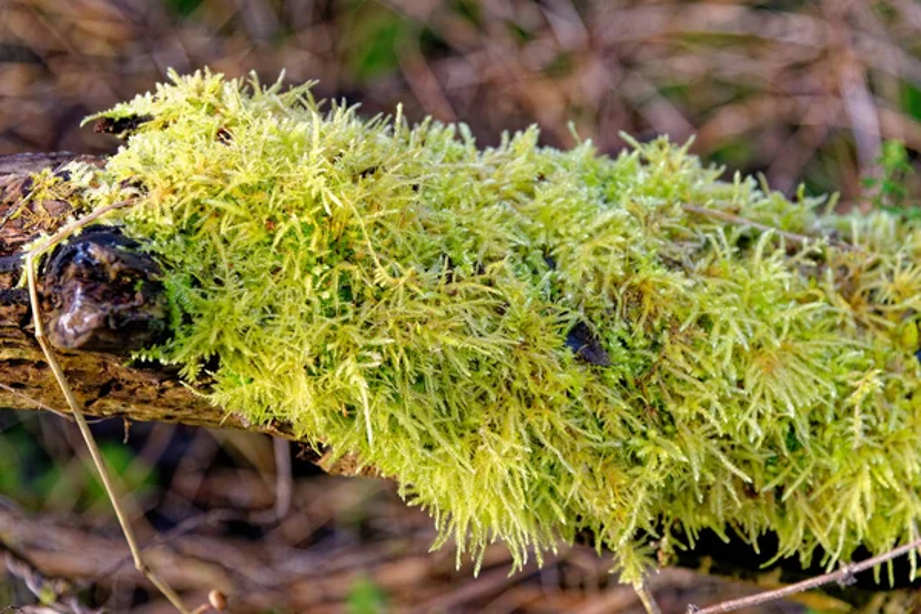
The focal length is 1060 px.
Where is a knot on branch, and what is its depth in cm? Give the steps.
Position in the image: (103, 293)
Edges: (66, 244), (143, 346)
Size in the image = sqrt((143 - 66)^2 + (346 - 244)^2) = 128 px
Actual size ≈ 2.7 cm
Distance from the camera = focal length * actual size / size in the image = 1060 * 2.7 / 128 = 22.4 cm
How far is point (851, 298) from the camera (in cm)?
28.7
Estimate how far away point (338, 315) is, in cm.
23.7
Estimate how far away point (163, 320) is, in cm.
23.1
